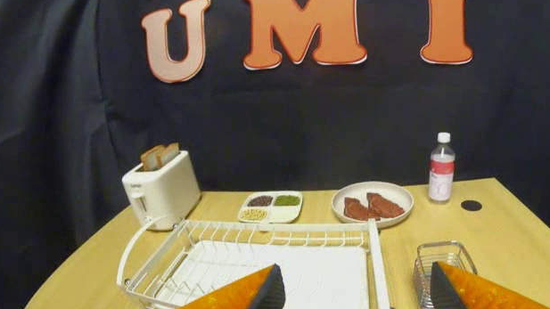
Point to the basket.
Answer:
(426, 291)

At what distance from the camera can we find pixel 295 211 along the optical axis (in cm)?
68.1

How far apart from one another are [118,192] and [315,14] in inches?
38.36

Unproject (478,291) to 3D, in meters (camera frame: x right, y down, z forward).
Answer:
(0.081, 0.069, 0.088)

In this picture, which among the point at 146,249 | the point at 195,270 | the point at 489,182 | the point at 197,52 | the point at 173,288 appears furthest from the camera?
the point at 197,52

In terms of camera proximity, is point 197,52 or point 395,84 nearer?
point 395,84

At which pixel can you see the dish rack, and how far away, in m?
(310,283), 0.433 m

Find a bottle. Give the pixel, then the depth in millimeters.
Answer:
(441, 167), 584 millimeters

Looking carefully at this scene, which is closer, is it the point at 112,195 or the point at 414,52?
the point at 414,52

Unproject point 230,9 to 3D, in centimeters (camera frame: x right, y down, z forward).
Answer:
(-16.0, -48.1, 76.2)

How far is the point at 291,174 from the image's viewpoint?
0.889 m

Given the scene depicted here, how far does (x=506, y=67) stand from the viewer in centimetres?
60.3

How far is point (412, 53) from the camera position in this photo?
0.677m

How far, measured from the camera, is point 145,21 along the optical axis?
0.842 meters

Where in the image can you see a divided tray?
(271, 207)

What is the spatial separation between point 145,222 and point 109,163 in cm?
48.2

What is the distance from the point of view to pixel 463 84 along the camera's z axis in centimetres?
66.3

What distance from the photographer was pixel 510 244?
399mm

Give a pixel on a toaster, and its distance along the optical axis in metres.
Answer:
(160, 188), 0.627 metres

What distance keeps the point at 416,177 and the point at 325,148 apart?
11.48 inches

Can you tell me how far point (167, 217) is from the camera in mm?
644

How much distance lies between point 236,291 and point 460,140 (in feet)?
2.692
